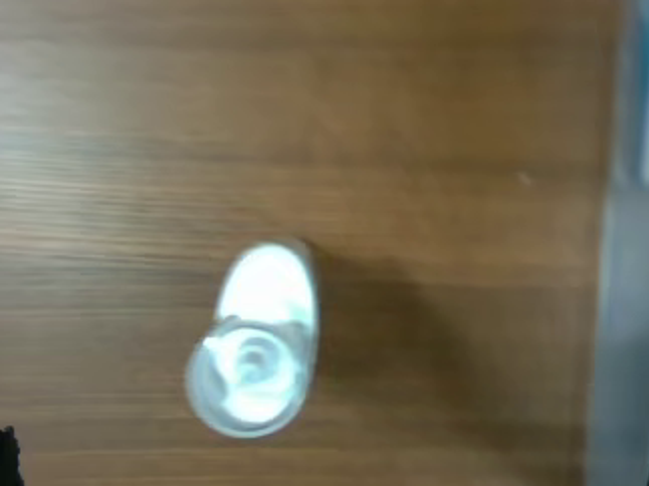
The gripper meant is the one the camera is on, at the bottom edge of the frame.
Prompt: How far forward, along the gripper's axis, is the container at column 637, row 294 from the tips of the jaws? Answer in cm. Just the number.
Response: 19.2

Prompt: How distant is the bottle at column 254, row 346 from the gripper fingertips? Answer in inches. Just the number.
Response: 3.0

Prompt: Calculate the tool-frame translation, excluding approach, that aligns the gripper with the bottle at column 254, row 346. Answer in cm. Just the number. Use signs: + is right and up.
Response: -2.1, -2.8

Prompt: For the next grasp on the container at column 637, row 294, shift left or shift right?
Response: right

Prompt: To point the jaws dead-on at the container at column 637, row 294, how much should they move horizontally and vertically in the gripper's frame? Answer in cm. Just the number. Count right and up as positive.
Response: 14.1, -8.8

